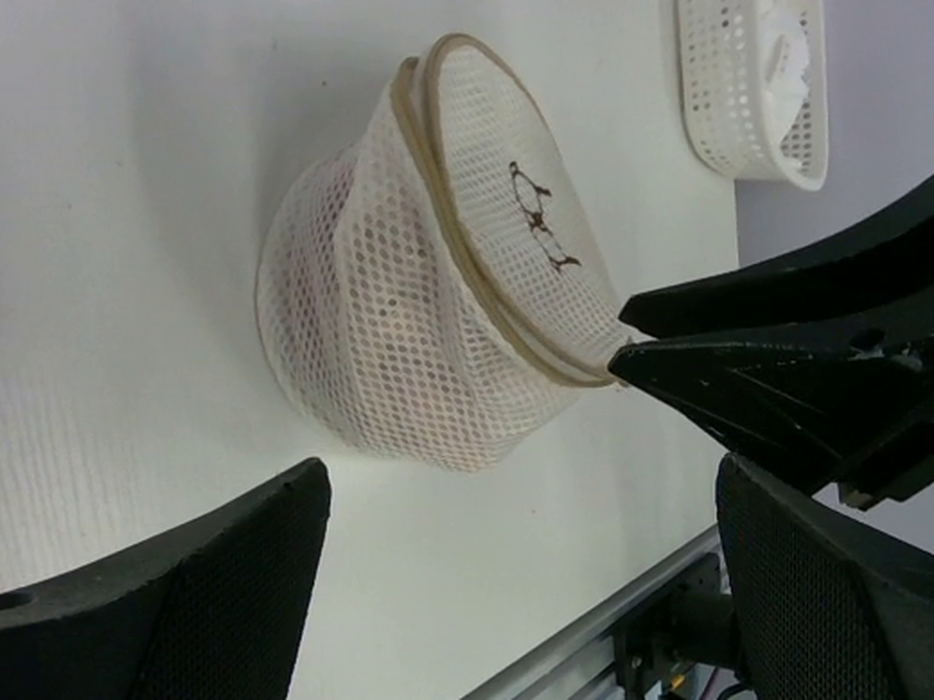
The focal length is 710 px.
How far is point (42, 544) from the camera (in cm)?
24.6
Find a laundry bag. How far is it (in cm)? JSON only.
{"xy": [439, 306], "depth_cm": 27.2}
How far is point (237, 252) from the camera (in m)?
0.308
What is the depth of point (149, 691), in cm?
7.9
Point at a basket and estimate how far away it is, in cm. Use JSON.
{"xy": [735, 60], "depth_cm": 62.8}
